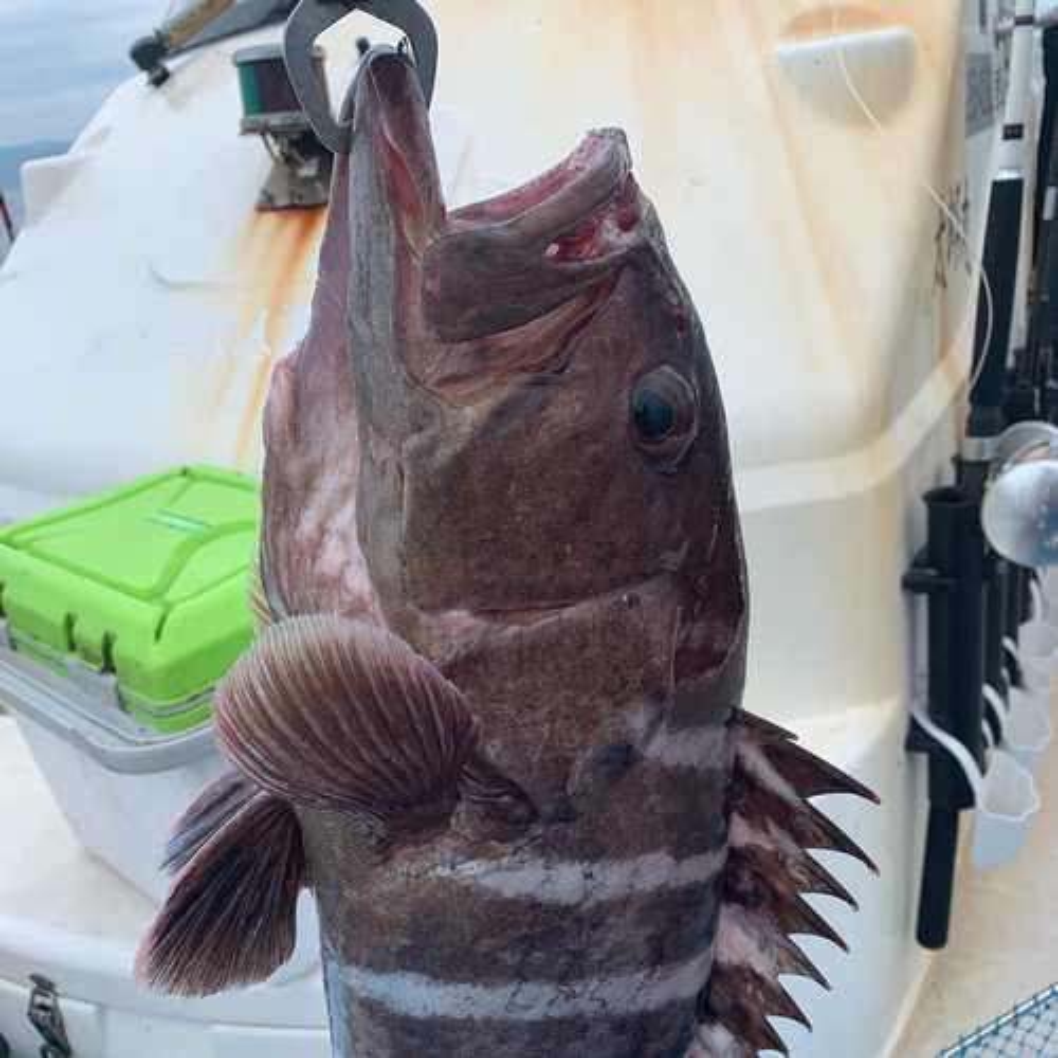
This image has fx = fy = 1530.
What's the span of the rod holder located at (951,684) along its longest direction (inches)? 15.0in.
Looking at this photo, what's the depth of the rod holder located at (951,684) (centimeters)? 126.9cm.
